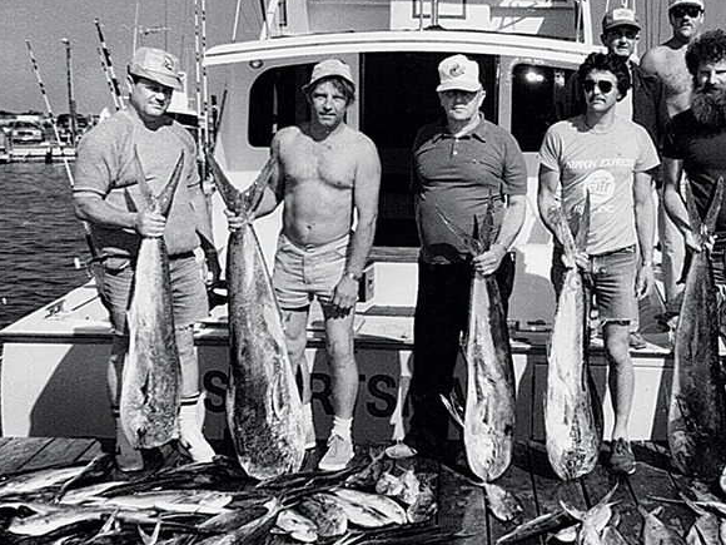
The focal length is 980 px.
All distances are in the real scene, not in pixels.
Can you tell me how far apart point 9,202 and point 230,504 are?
115ft

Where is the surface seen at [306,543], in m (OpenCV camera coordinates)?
(-0.20, 0.97, 3.53)

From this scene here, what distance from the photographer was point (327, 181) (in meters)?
4.24

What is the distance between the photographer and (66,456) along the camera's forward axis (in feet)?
15.5

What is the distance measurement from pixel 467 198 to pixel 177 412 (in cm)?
151

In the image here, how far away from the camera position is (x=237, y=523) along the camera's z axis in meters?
3.64

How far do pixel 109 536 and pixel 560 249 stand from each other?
2.13m

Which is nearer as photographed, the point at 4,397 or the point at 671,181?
the point at 671,181

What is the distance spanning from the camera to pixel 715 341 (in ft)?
12.9

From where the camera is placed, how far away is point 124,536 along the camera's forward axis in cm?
360

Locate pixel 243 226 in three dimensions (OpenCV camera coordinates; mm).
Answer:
(-488, -191, 4073)

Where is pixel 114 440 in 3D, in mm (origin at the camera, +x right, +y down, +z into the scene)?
(-1233, 836, 5006)

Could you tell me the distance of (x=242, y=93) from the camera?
21.2 ft

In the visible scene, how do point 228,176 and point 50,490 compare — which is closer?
point 50,490

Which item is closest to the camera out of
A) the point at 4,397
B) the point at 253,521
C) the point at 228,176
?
the point at 253,521

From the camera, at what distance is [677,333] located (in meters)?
3.96

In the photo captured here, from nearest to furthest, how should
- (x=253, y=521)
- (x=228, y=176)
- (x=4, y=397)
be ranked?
(x=253, y=521)
(x=4, y=397)
(x=228, y=176)

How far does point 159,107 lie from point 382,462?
5.89 ft

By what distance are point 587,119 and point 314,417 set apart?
2.12m

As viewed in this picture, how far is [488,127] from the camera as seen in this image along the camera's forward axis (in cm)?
429

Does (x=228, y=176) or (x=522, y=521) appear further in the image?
(x=228, y=176)

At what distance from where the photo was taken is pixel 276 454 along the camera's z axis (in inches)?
160

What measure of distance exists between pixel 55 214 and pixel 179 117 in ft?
17.1
